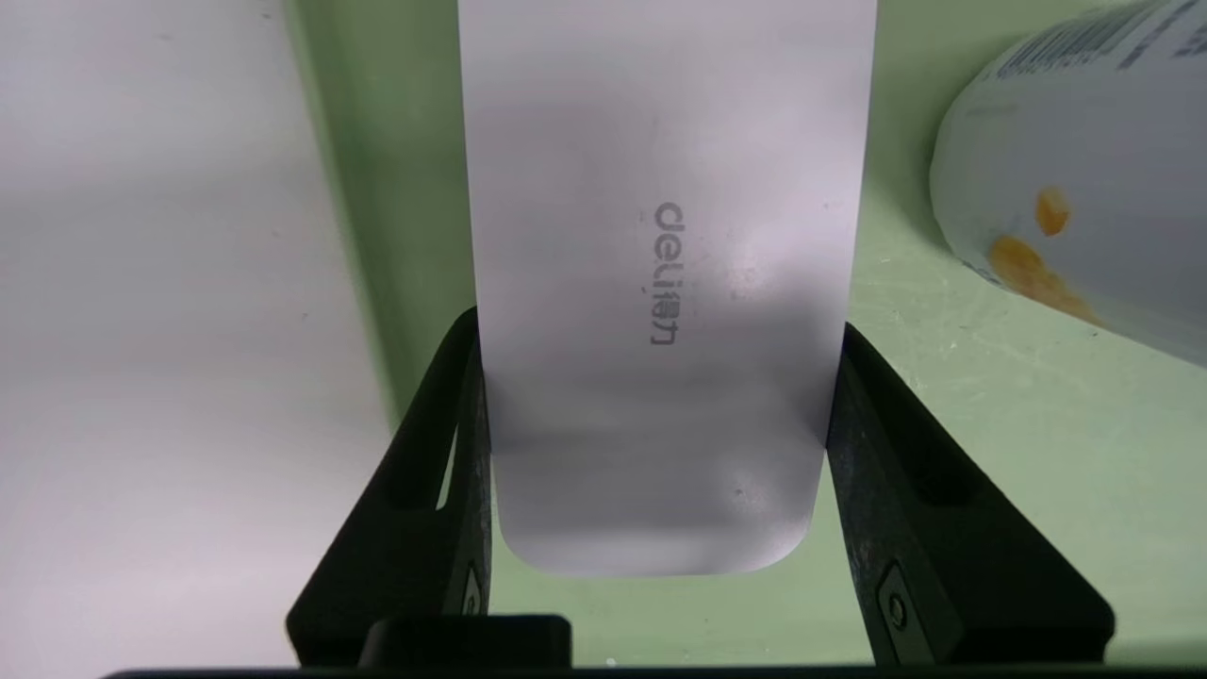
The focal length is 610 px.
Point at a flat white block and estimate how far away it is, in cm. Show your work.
Position in the image: (661, 142)
Edges: (476, 288), (849, 288)
Span in pixels = 849 - 476 = 373 px
True span: about 6.6 cm
Depth = focal length * true span / span in pixels = 610 * 6.6 / 373 = 10.8 cm
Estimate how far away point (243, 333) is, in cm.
14.3
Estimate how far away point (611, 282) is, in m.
0.107
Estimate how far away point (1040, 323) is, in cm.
13.6
